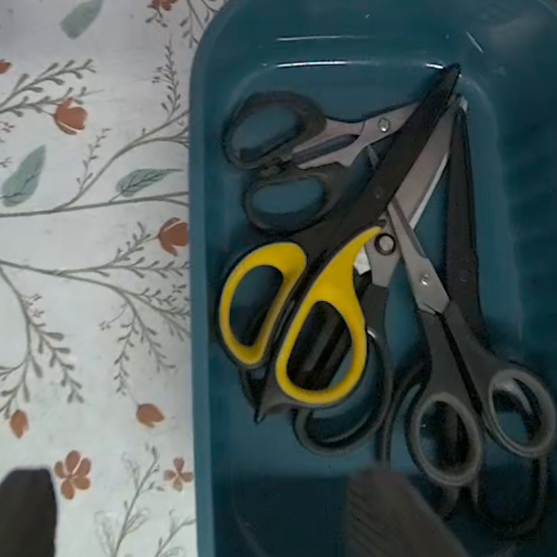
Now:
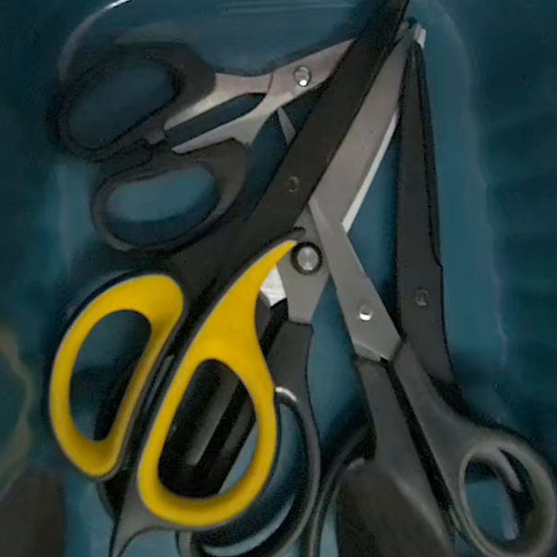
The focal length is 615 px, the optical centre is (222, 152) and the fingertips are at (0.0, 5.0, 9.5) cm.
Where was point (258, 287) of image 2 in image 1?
[353, 259]
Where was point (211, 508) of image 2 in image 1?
[321, 395]
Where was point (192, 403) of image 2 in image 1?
[309, 329]
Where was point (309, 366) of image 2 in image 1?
[386, 317]
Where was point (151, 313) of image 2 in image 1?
[283, 268]
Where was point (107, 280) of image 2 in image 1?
[255, 245]
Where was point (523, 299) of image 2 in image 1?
[533, 284]
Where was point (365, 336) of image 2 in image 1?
[425, 296]
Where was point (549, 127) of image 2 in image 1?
[547, 168]
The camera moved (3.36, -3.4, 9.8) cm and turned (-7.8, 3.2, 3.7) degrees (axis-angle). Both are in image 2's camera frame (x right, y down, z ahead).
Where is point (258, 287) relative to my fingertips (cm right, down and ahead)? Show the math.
Same point in image 1: (353, 259)
Lens distortion: small
With the camera's turn undone = (353, 259) rotated by (7.8, -3.2, -3.7) degrees = (320, 166)
Disparity in y = 166 - 287 = -121 px
Pixels from centre = 166 - 152 = 14 px
Depth = (focal length · move down - pixels from centre · move ahead) / disparity = (615 · (-3.4) - 14 · 9.8) / (-121) = (-2091 - 137.2) / (-121) = -2228.2 / (-121) = 18.4 cm
Right of the camera ≈ 1.1 cm
Down from the camera ≈ 3.8 cm
From the fingertips = (right, down, depth) - fingertips = (1.1, 3.8, 18.4) - (0.0, 5.0, 9.5) = (1.1, -1.2, 8.9) cm
Between the fingers? no
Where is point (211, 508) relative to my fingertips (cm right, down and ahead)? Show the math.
Same point in image 1: (321, 395)
Lens distortion: small
With the camera's turn undone = (321, 395) rotated by (7.8, -3.2, -3.7) degrees = (295, 296)
Disparity in y = 296 - 508 = -212 px
Pixels from centre = 296 - 152 = 144 px
Depth = (focal length · move down - pixels from centre · move ahead) / disparity = (615 · (-3.4) - 144 · 9.8) / (-212) = (-2091 - 1411.2) / (-212) = -3502.2 / (-212) = 16.5 cm
Right of the camera ≈ -0.3 cm
Down from the camera ≈ 9.0 cm
From the fingertips = (right, down, depth) - fingertips = (-0.3, 9.0, 16.5) - (0.0, 5.0, 9.5) = (-0.3, 4.0, 7.0) cm
Between the fingers? no
